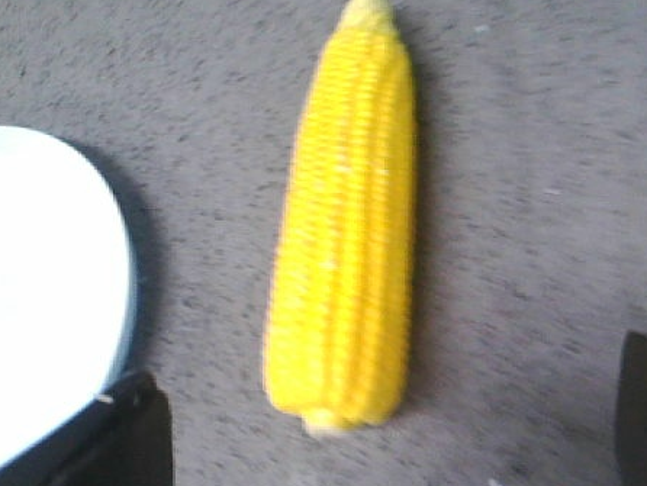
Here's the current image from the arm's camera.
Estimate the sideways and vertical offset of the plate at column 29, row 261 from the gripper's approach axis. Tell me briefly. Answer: It's 0.168m to the left and 0.062m down.
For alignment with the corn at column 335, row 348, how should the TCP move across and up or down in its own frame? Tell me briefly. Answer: Go 0.020m to the left and 0.051m down.
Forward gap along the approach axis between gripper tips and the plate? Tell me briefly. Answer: Something like 0.205m.
